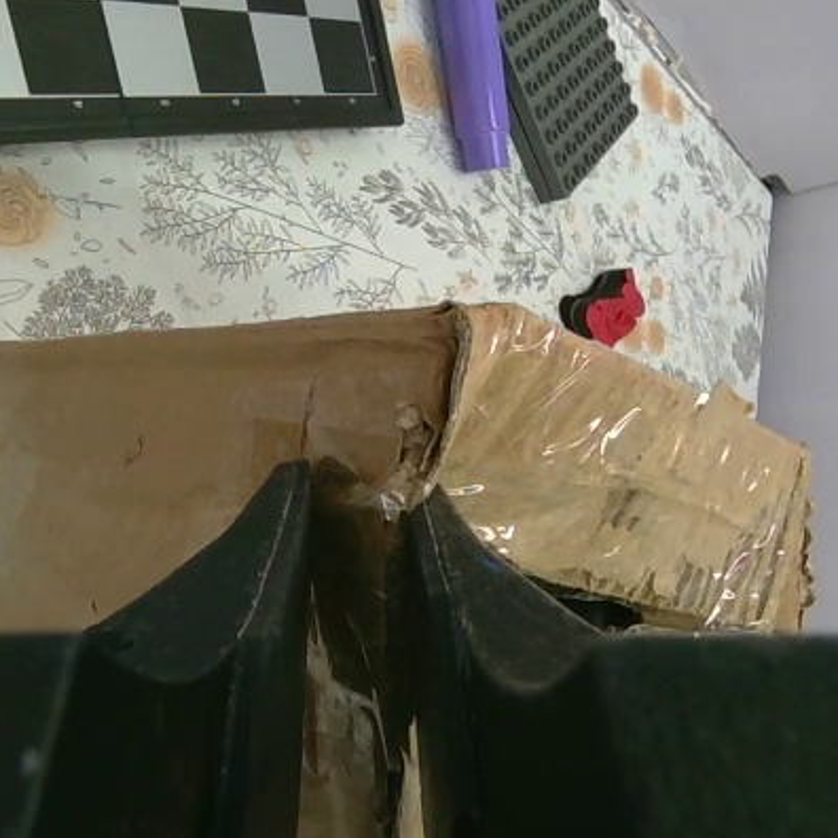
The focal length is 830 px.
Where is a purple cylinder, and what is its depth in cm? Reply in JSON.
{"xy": [460, 32], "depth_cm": 45.8}
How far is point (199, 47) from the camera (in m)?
0.339
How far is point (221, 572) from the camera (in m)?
0.097
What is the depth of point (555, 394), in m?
0.152
